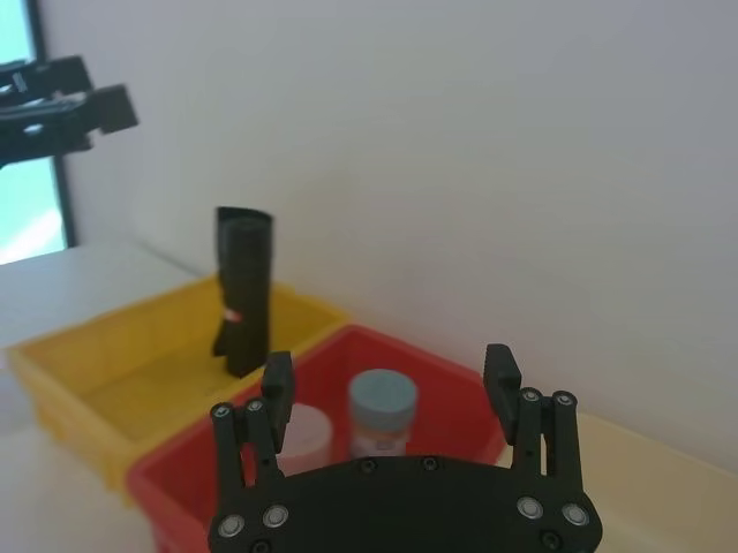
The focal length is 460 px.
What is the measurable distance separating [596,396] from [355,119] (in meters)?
0.319

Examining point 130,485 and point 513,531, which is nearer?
point 513,531

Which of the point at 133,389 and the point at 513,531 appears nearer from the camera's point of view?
the point at 513,531

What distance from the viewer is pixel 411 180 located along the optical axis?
40.5 centimetres

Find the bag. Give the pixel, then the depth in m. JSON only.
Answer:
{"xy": [241, 295], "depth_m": 0.389}

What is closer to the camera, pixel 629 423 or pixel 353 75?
pixel 629 423

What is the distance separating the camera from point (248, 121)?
505 millimetres

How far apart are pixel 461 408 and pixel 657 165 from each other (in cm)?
22.9

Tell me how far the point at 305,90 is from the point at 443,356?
11.57 inches

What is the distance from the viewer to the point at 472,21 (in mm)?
331

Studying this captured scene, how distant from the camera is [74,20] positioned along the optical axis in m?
0.648

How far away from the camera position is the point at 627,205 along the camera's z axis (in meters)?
0.311

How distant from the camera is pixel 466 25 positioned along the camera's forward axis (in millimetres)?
334

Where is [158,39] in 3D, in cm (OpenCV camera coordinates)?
(-26.2, -29.2, 55.3)

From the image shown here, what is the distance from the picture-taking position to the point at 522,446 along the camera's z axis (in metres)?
0.134

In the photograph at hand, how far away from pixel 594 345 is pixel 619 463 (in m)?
0.087

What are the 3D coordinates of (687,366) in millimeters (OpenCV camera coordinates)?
(227, 65, 321)

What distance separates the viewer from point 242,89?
0.495m
